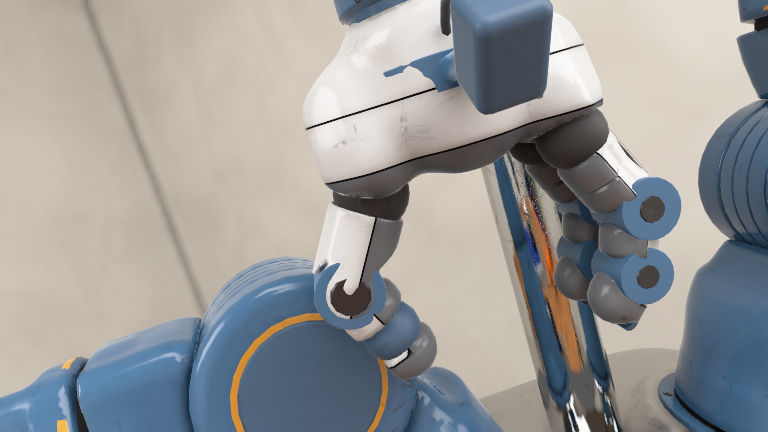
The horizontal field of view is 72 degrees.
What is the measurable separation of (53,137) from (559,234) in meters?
2.22

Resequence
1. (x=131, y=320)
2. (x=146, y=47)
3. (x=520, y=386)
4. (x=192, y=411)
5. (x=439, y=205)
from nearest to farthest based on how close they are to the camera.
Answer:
(x=192, y=411), (x=520, y=386), (x=439, y=205), (x=146, y=47), (x=131, y=320)

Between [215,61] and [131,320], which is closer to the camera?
[215,61]

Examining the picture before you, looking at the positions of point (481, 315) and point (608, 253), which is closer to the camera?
point (608, 253)

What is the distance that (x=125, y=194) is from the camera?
2.23 meters

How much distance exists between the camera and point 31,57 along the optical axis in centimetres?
201.4

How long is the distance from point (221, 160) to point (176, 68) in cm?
38.2

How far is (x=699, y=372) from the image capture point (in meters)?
0.34

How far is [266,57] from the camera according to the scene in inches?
66.77

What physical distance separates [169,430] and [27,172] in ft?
6.97

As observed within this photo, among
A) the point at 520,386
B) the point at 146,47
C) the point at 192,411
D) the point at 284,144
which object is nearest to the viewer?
the point at 192,411

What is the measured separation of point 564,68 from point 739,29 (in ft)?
3.40

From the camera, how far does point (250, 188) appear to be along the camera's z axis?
1957mm

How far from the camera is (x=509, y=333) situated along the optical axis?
1.49m

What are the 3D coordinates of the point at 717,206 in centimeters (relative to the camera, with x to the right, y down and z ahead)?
(23.2, -0.7, 36.6)

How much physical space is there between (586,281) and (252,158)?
177.9 centimetres

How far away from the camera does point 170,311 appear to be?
2.32 meters

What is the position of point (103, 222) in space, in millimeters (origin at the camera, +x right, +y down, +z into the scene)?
(-1142, 26, 2146)

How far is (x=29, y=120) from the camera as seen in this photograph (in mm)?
1984

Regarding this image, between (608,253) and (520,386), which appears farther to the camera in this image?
(520,386)

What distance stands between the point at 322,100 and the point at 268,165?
5.664 ft

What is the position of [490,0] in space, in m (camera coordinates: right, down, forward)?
(0.023, -0.046, 0.112)

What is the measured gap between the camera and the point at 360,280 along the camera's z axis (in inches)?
7.49
